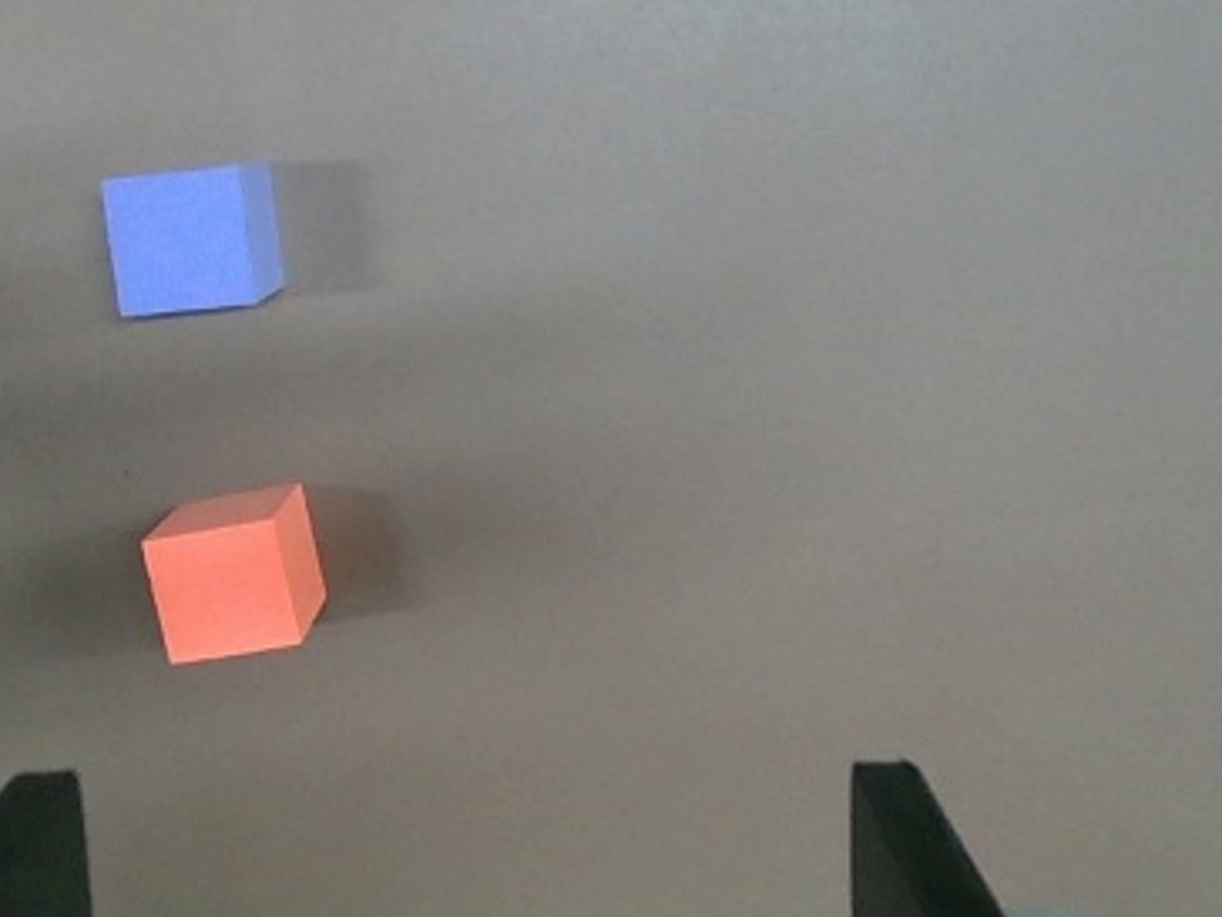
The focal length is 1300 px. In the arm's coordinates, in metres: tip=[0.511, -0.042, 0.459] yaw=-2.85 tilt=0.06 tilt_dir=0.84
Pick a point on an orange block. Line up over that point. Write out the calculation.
Orange block: pixel (236, 572)
Going straight down, the gripper lands at: (569, 298)
Offset right in the image ≈ -0.150 m
Offset up in the image ≈ -0.116 m
Image right, in the arm's axes = (cos(yaw), sin(yaw)) = (cos(-2.85), sin(-2.85)) = (-0.958, -0.287)
Image up, in the arm's axes = (-sin(yaw), cos(yaw)) = (0.287, -0.958)
Move = offset right × image right + offset up × image up = -0.150 × (-0.958, -0.287) + (-0.116) × (0.287, -0.958) = (0.110, 0.154) m
Goal = tip + move = (0.511, -0.042) + (0.110, 0.154) = (0.621, 0.112) m
Distance to move = √(0.110² + 0.154²) = 0.189 m
Already lined up (within 0.02 m)? 0.189 ≥ 0.02, so no
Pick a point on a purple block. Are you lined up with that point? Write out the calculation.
Purple block: pixel (186, 240)
Going straight down, the gripper lands at: (569, 298)
Offset right in the image ≈ -0.165 m
Offset up in the image ≈ 0.035 m
Image right, in the arm's axes = (cos(yaw), sin(yaw)) = (cos(-2.85), sin(-2.85)) = (-0.958, -0.287)
Image up, in the arm's axes = (-sin(yaw), cos(yaw)) = (0.287, -0.958)
Move = offset right × image right + offset up × image up = -0.165 × (-0.958, -0.287) + 0.035 × (0.287, -0.958) = (0.168, 0.014) m
Goal = tip + move = (0.511, -0.042) + (0.168, 0.014) = (0.679, -0.028) m
Distance to move = √(0.168² + 0.014²) = 0.169 m
Lined up (within 0.02 m)? 0.169 ≥ 0.02, so no
